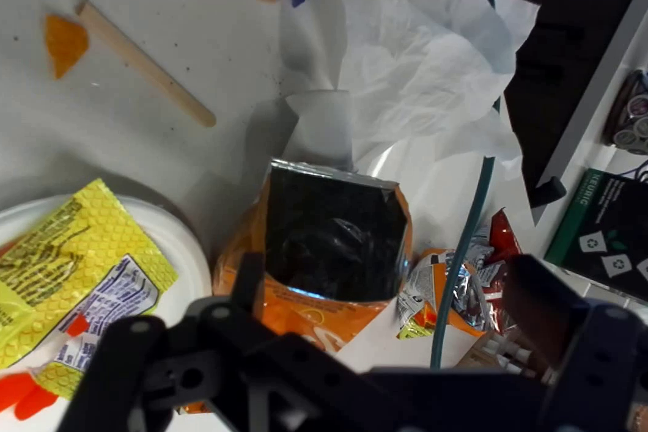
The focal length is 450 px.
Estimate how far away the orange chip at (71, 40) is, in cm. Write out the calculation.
Physical size ≈ 1.5 cm
Edge pixels: (46, 48), (88, 36)
Size in pixels = √((88 − 46)² + (48 − 36)²) = 44 px
Distance from the camera = focal length × physical size ÷ size in pixels = 450 × 1.5 ÷ 44 = 15.3 cm
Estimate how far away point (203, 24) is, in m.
0.203
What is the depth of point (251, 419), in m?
0.098
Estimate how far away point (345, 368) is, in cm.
8.8
